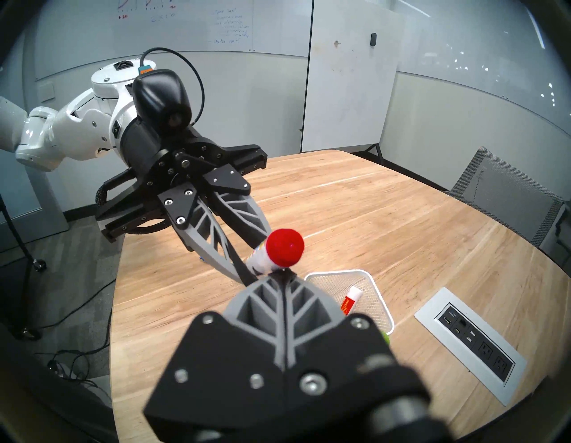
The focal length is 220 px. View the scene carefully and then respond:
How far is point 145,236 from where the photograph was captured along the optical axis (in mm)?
492

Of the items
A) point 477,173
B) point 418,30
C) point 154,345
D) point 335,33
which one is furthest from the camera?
point 418,30

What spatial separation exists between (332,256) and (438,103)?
8.216 ft

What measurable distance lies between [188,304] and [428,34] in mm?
3042

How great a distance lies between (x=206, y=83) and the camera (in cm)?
165.8

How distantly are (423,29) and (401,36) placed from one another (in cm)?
25.8

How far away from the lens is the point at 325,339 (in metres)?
0.06

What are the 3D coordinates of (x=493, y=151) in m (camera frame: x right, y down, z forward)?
(2.001, -0.613, 1.692)

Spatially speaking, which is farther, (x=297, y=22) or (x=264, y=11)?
(x=297, y=22)

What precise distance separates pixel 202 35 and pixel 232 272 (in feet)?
6.57

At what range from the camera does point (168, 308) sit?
0.35 metres

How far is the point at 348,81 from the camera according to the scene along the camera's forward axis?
2.01 metres

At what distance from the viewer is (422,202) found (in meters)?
0.69

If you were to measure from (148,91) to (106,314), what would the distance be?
139.8 cm

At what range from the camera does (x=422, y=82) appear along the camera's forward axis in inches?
81.58

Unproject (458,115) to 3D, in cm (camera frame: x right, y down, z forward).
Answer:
(176.4, -99.9, 187.6)

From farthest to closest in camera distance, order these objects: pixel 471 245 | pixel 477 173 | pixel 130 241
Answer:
pixel 477 173, pixel 471 245, pixel 130 241

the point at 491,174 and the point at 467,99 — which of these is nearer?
the point at 491,174

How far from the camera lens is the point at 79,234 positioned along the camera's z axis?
4.950 feet

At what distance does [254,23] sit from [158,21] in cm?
74.9

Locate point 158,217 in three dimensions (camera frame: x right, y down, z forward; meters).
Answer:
(-0.101, 0.001, 0.170)

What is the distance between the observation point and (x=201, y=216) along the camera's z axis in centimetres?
15.3

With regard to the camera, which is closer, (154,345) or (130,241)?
(154,345)
